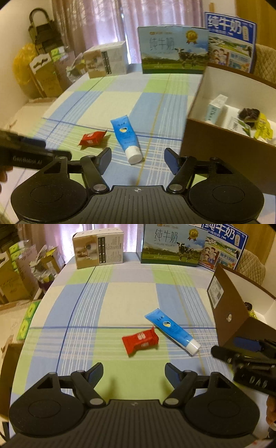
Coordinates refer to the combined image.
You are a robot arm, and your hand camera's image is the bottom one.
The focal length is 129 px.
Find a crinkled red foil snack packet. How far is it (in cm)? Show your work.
Position in the image: (140, 340)
Edge pixels: (124, 347), (157, 335)
Size in the image = √((157 − 124)² + (347 − 335)²) = 35 px
True size ≈ 6.6 cm
Depth = focal length × true size ÷ size in the image = 129 × 6.6 ÷ 35 = 24.3 cm
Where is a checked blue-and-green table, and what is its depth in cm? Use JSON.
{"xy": [121, 296], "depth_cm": 33.7}
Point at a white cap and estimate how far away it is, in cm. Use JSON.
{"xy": [193, 347], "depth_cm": 23.3}
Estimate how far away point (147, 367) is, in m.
0.230
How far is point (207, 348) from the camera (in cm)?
25.9
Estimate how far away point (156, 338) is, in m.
0.240
